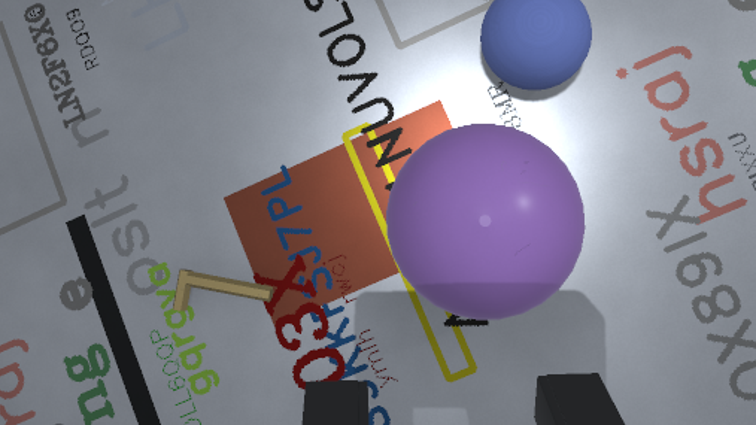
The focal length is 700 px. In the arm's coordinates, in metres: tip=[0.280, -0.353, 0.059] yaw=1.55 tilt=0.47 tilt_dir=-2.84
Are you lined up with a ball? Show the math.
Ball: at (485, 221)
Where the gripper would land: (460, 312)
Gap right in the picture ≈ 0.009 m
Gap up in the picture ≈ 0.035 m
Picture right, in the arm's axes = (cos(yaw), sin(yaw)) = (cos(1.55), sin(1.55)) = (0.021, 1.000)
Picture up, in the arm's axes = (-sin(yaw), cos(yaw)) = (-1.000, 0.021)
Move = gap right × picture right + gap up × picture up = 0.009 × (0.021, 1.000) + 0.035 × (-1.000, 0.021) = (-0.035, 0.010) m
New position = tip + move = (0.280, -0.353) + (-0.035, 0.010) = (0.245, -0.343) m
Length of the move = √((-0.035)² + 0.010²) = 0.036 m
Lined up (within 0.02 m)? 0.036 ≥ 0.02, so no
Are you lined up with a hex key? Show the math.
Hex key: at (216, 285)
Where the gripper would land: (460, 312)
Gap right in the picture ≈ -0.096 m
Gap up in the picture ≈ 0.012 m
Picture right, in the arm's axes = (cos(yaw), sin(yaw)) = (cos(1.55), sin(1.55)) = (0.021, 1.000)
Picture up, in the arm's axes = (-sin(yaw), cos(yaw)) = (-1.000, 0.021)
Move = gap right × picture right + gap up × picture up = -0.096 × (0.021, 1.000) + 0.012 × (-1.000, 0.021) = (-0.014, -0.096) m
New position = tip + move = (0.280, -0.353) + (-0.014, -0.096) = (0.266, -0.449) m
Length of the move = √((-0.014)² + (-0.096)²) = 0.097 m
Lined up (within 0.02 m)? 0.097 ≥ 0.02, so no
